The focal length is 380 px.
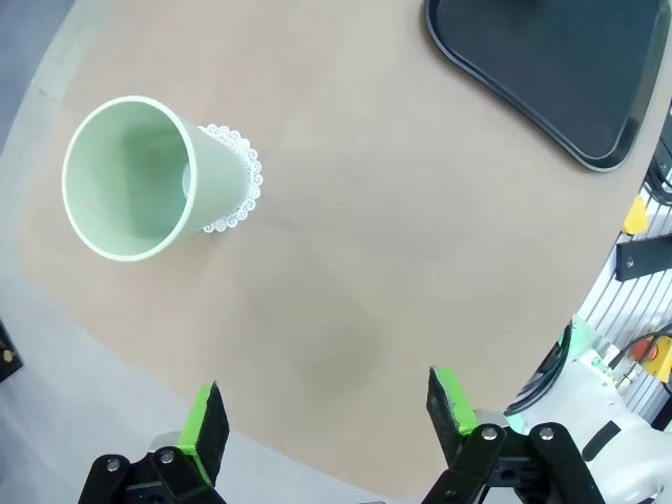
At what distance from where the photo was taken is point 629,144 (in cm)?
31.7

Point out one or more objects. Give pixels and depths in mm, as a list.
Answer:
- tray (557, 74): 311 mm

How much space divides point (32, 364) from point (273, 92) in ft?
4.265

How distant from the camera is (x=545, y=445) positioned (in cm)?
8.5

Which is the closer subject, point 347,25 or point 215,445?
point 215,445

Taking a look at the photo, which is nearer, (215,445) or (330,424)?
(215,445)

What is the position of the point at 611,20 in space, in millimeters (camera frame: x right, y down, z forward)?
(343, -292, 301)

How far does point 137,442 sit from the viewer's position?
104.6 centimetres

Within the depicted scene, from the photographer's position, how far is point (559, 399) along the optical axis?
0.444 meters

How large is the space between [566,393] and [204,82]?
1.913 feet

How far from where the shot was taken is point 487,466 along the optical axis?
8.2cm

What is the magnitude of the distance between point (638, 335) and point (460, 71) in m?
0.580

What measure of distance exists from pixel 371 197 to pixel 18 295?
126.3 centimetres

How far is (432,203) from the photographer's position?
13.14 inches

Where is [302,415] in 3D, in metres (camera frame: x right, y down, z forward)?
(-0.027, 0.156, 0.363)

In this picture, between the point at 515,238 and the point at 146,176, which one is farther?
the point at 515,238

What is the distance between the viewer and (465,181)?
0.331 metres

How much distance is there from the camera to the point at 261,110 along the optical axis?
0.317 m
